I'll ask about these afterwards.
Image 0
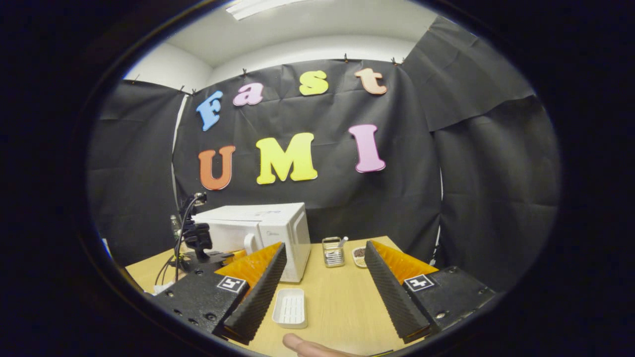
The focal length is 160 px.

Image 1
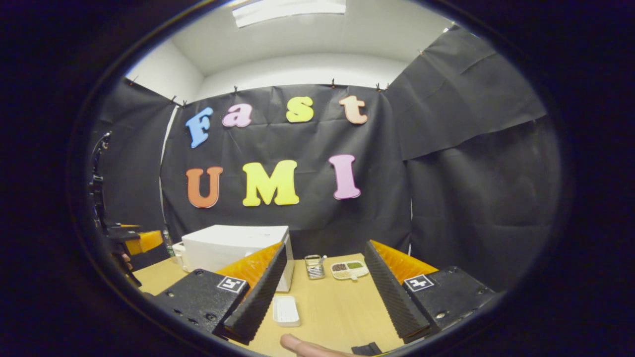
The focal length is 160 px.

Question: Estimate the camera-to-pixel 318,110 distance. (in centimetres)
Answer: 104.6 centimeters

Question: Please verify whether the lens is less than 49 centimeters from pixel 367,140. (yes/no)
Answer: no

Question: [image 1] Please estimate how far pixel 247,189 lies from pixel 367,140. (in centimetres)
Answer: 85.5 centimeters

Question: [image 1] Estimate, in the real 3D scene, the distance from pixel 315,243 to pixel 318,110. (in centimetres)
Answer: 102.9 centimeters

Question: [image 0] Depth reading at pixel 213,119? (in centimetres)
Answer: 88.1 centimeters

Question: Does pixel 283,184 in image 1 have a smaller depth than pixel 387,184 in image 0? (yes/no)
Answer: no

